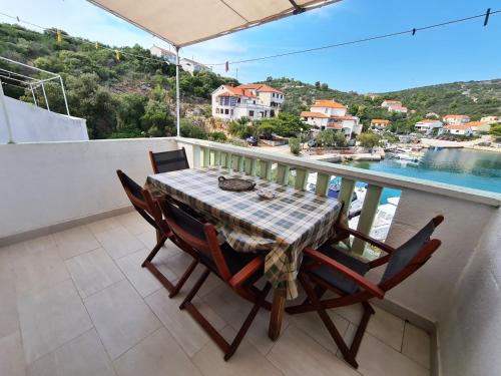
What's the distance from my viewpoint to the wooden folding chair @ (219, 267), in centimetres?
110 centimetres
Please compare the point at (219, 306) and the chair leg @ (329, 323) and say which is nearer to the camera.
the chair leg @ (329, 323)
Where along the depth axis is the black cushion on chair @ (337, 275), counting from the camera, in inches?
54 inches
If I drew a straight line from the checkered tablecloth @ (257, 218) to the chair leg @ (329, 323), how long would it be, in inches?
29 inches
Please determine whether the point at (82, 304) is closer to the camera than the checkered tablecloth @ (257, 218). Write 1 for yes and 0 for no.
0
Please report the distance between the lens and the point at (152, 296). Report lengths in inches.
65 inches
